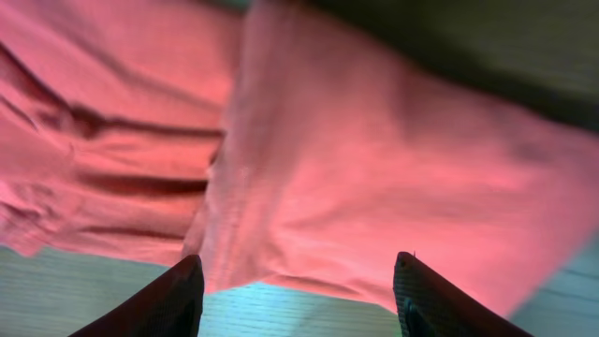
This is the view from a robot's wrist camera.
Pixel x=70, y=265 or pixel x=284, y=114, which one's closer?
Options: pixel x=284, y=114 | pixel x=70, y=265
pixel x=284, y=114
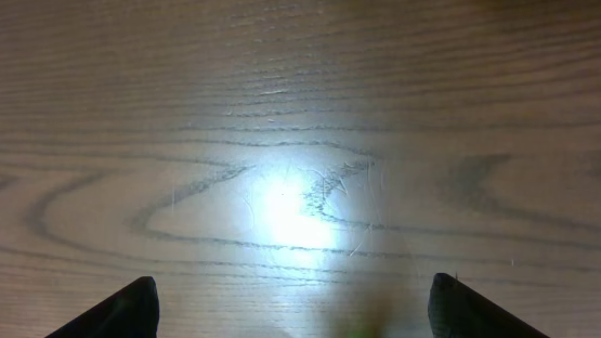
Pixel x=148, y=166 or pixel x=277, y=31, which one's closer?
Options: pixel x=277, y=31 | pixel x=148, y=166
pixel x=277, y=31
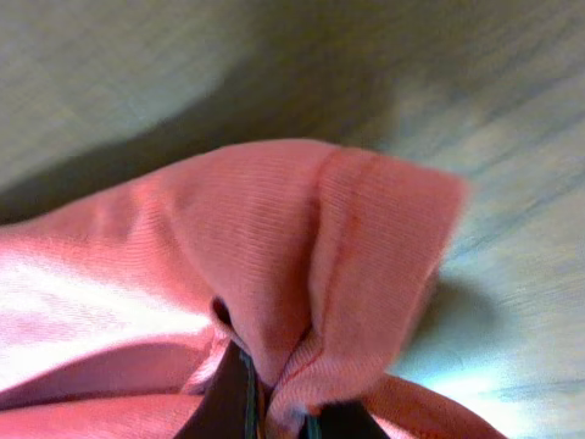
Pixel x=110, y=332 or pixel x=89, y=98, which one's closer?
Options: pixel x=110, y=332 | pixel x=89, y=98
pixel x=89, y=98
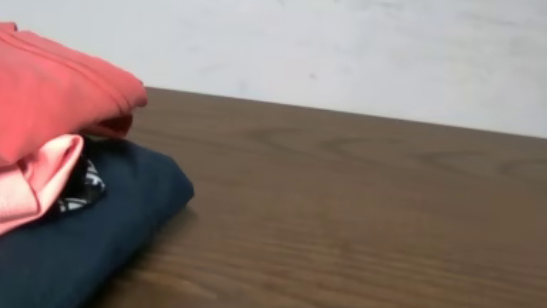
Pixel x=419, y=22 or pixel x=225, y=255, which one's closer?
Options: pixel x=419, y=22 | pixel x=225, y=255
pixel x=225, y=255
